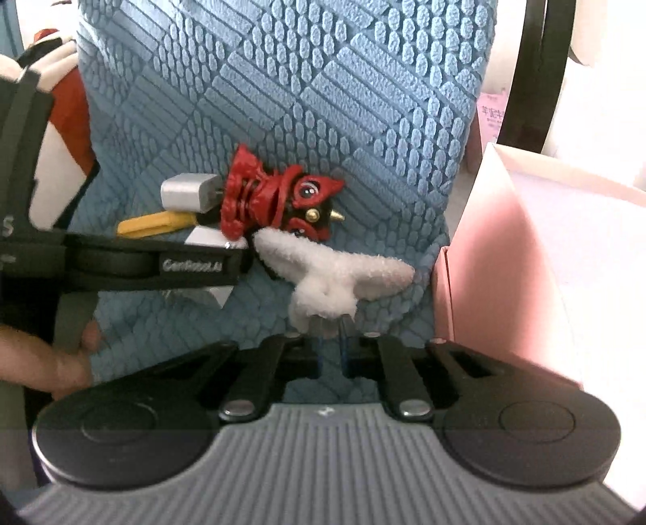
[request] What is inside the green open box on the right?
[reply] The box is pink, not green, and it looks empty.
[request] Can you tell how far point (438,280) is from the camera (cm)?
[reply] 21.4
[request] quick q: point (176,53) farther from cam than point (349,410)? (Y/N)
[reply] Y
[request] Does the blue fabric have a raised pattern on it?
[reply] Yes, the blue fabric has a raised, textured pattern.
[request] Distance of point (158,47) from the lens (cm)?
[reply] 17.1
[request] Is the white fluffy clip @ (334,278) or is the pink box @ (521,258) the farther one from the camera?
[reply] white fluffy clip
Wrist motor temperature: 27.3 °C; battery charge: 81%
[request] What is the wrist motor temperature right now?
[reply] 27.3 °C
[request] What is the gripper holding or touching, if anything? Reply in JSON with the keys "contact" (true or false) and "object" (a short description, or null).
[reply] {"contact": true, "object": "white fluffy item"}
